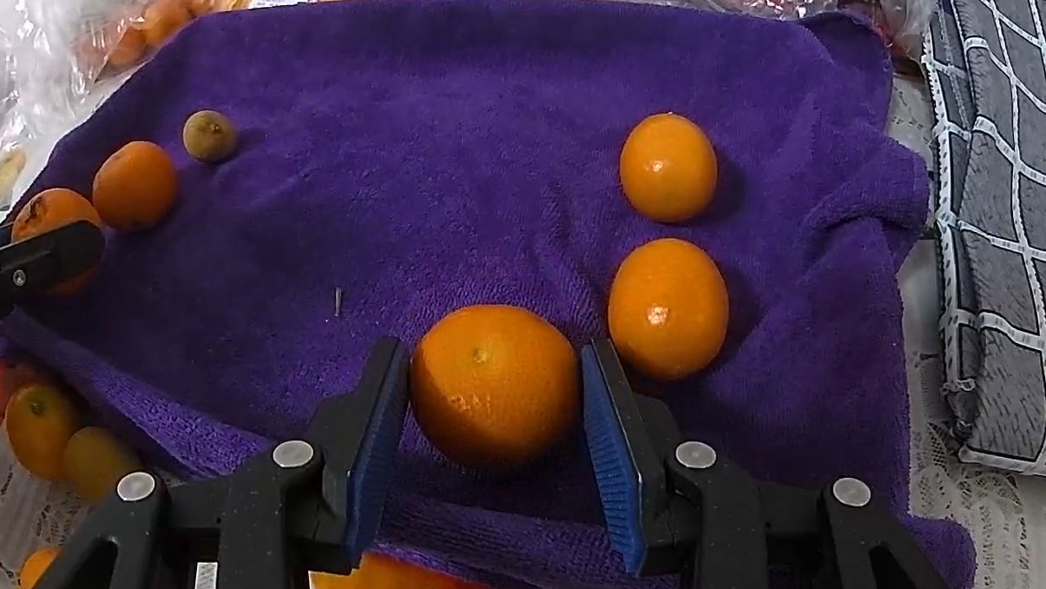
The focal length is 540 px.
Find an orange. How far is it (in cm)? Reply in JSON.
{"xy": [669, 306], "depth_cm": 11.9}
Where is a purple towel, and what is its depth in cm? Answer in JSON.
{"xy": [429, 156], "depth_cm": 20.3}
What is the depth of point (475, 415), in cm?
10.4
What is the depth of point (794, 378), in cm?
11.4
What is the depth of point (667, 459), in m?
0.07
